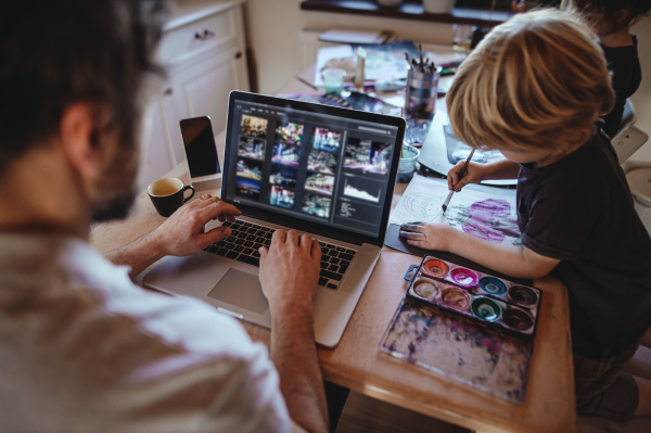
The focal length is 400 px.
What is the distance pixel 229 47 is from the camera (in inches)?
102

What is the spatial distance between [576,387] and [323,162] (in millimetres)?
725

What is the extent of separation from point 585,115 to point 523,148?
0.11 m

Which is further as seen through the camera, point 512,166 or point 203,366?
point 512,166

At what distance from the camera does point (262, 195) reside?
0.94 meters

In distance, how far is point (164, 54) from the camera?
2031 millimetres

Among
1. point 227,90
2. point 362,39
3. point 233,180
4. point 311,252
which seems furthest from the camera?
point 227,90

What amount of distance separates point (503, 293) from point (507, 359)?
0.44ft

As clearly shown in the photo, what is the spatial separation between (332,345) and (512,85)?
1.77 feet

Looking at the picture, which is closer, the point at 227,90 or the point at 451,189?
the point at 451,189

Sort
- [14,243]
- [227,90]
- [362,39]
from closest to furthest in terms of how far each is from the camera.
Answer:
[14,243] < [362,39] < [227,90]

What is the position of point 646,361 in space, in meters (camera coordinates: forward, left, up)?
(0.93, -0.75, -0.34)

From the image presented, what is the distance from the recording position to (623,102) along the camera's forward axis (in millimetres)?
1318

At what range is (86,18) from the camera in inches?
13.7

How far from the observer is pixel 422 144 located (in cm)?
129

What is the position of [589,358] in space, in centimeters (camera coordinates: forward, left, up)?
(88, -59, -32)

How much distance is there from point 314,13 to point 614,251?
7.51 ft

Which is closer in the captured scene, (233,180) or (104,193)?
(104,193)

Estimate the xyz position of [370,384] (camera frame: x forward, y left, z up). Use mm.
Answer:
(618, -70, -262)

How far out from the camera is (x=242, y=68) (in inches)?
109

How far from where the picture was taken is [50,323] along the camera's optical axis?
0.35 meters

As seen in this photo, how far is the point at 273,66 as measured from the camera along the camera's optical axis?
2.84m

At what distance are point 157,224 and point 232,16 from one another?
203cm
